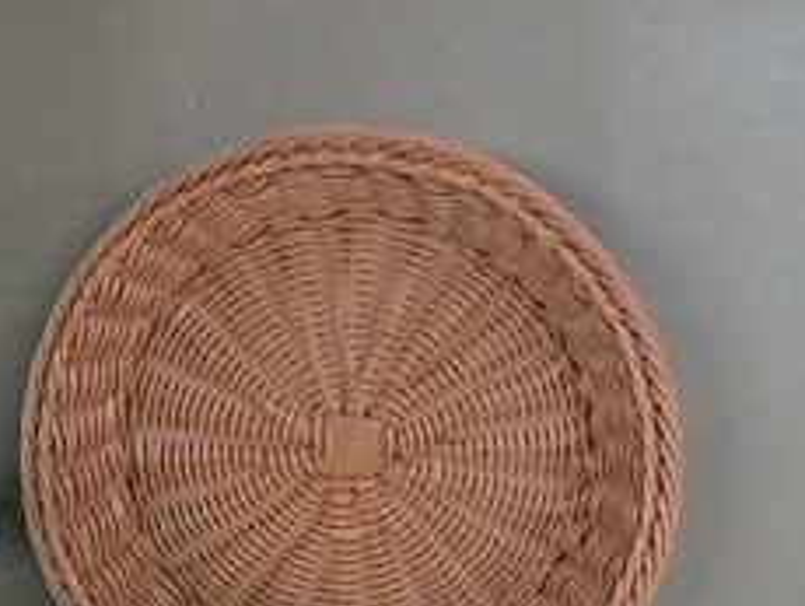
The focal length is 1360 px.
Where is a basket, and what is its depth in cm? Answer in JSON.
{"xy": [351, 429], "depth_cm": 63.3}
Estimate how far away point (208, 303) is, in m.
0.64
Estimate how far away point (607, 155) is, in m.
0.63
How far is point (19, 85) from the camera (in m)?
0.65
